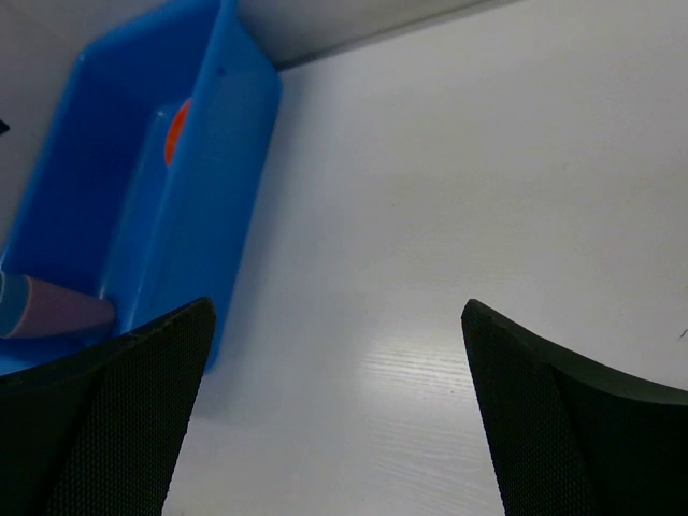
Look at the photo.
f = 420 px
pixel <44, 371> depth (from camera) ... 3.3 in.
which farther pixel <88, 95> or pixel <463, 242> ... Pixel <88, 95>.
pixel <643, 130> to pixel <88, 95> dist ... 30.1 in.
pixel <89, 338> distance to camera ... 24.4 in.
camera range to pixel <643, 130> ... 14.1 in.
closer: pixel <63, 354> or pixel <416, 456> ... Pixel <416, 456>.
